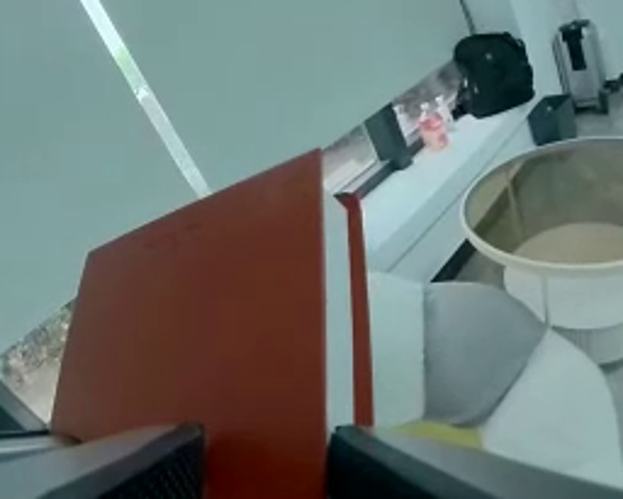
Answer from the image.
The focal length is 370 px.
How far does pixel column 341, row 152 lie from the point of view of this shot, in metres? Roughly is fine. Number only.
1.48
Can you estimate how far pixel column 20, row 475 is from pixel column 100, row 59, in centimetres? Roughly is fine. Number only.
99
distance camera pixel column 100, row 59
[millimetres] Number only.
763
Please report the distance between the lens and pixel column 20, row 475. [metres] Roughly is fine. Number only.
0.06
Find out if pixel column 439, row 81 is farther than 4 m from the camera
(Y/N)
N
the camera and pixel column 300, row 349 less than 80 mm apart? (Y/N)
N
